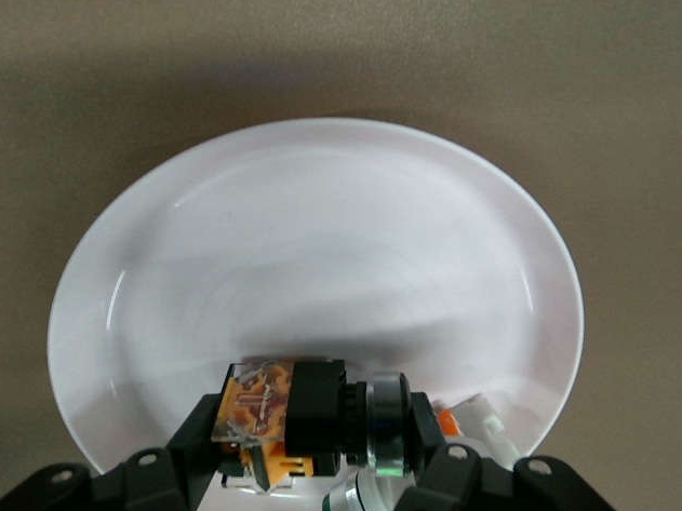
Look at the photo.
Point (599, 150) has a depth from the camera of 14.0 centimetres.
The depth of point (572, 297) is 14.6 centimetres.
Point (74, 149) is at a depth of 12.6 centimetres.
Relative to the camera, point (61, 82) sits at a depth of 11.8 centimetres.
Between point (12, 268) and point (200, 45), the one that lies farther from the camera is point (12, 268).
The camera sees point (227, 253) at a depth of 14.0 centimetres.
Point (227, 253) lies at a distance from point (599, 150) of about 13.0 centimetres.
